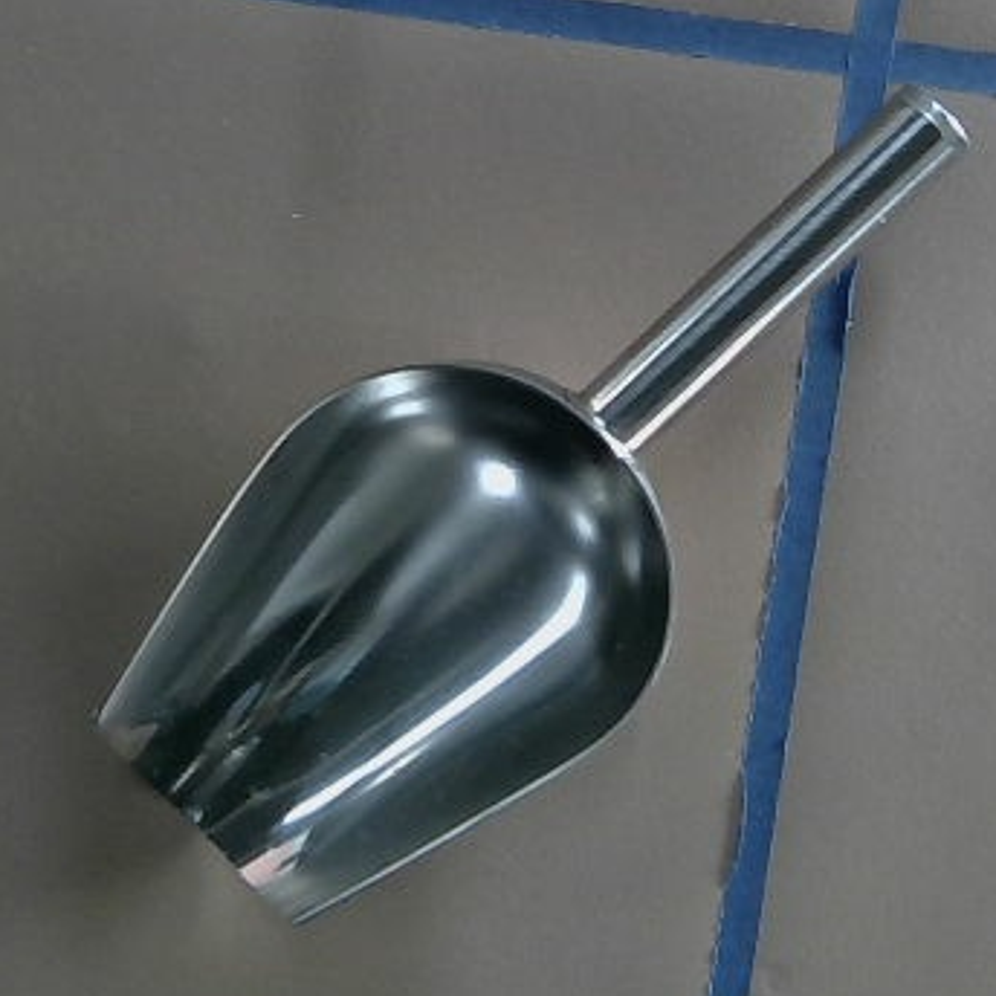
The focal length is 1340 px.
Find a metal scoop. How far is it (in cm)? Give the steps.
Location: (424, 603)
Edge pixels: (198, 827), (936, 103)
Apparent span = √((936 − 198)² + (827 − 103)²) = 1034 px
Actual span ≈ 23.6 cm
Distance = focal length × actual span / apparent span = 1340 × 23.6 / 1034 = 30.6 cm
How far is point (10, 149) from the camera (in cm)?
33.0
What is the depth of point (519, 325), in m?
0.330
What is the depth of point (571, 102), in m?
0.327
